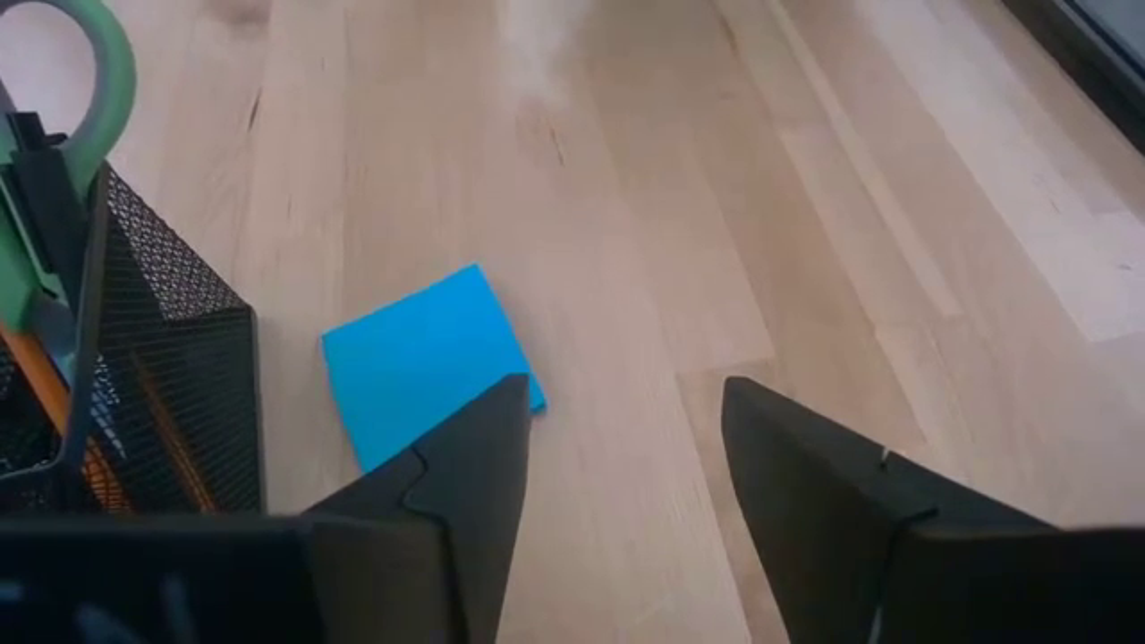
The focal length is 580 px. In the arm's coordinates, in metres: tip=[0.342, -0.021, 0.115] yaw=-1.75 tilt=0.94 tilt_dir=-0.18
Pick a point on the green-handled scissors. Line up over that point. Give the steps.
Green-handled scissors: pixel (25, 279)
Spot straight below the gripper: (601, 558)
Error right in the image ≈ -0.167 m
Error up in the image ≈ 0.055 m
Image right, in the arm's axes = (cos(yaw), sin(yaw)) = (cos(-1.75), sin(-1.75)) = (-0.178, -0.984)
Image up, in the arm's axes = (-sin(yaw), cos(yaw)) = (0.984, -0.178)
Move = error right × image right + error up × image up = -0.167 × (-0.178, -0.984) + 0.055 × (0.984, -0.178) = (0.084, 0.155) m
Goal = tip + move = (0.342, -0.021) + (0.084, 0.155) = (0.426, 0.134) m
Distance to move = √(0.084² + 0.155²) = 0.176 m
Lined up to begin with (within 0.02 m)? 0.176 ≥ 0.02, so no
